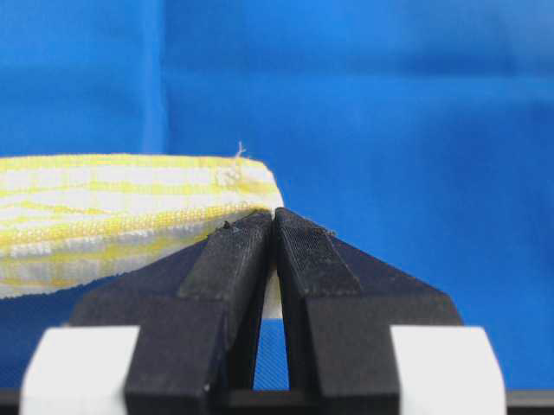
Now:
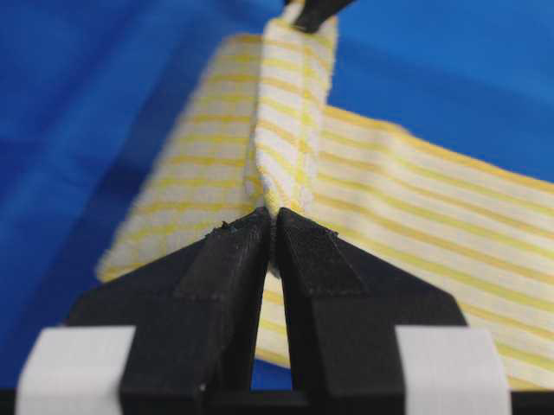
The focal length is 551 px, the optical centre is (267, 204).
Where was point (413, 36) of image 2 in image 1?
out of view
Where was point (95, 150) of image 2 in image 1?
out of view
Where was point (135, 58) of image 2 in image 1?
out of view
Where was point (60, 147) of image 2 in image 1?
out of view
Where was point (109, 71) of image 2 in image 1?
out of view
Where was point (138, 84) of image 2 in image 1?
out of view
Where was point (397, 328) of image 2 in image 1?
on the gripper
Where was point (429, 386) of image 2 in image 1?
on the gripper
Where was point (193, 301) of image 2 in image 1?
on the gripper
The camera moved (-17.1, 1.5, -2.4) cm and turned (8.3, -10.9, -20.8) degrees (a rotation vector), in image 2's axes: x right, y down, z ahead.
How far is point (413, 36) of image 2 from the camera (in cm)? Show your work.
Match in image 1: out of view, so can't triangulate
Depth ≈ 32.6 cm
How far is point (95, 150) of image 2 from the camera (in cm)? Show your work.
Match in image 1: out of view, so can't triangulate
Depth ≈ 25.4 cm
